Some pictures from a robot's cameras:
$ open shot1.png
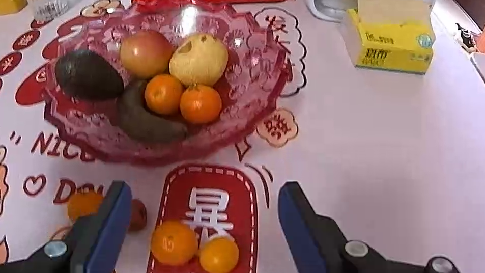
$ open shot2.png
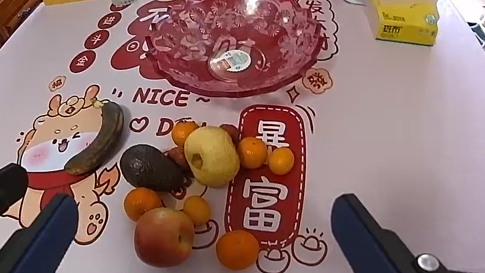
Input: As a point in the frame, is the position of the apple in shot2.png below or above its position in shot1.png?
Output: Below
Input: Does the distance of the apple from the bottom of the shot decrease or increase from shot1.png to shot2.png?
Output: Decrease
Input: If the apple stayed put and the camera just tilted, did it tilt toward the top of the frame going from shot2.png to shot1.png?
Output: No
